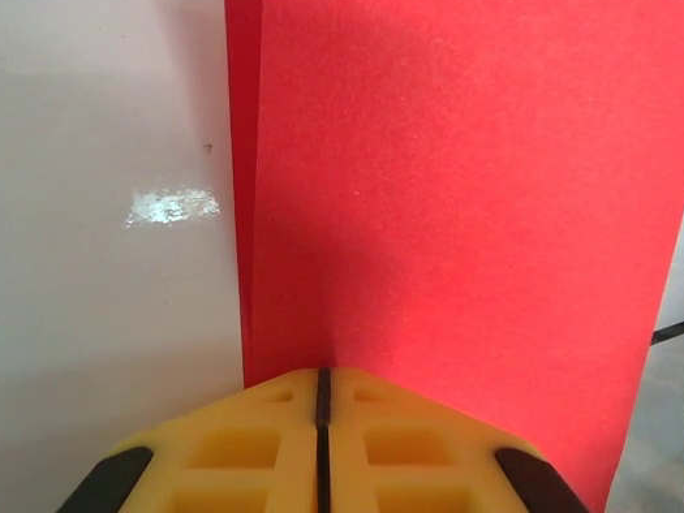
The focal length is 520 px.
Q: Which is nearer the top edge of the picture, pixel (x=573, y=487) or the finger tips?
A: the finger tips
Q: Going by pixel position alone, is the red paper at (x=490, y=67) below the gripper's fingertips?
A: no
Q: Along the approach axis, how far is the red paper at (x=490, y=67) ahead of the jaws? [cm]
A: 1.5
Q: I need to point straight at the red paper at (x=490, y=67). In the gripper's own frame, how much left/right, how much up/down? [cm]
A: 2.7 to the right; 5.5 up
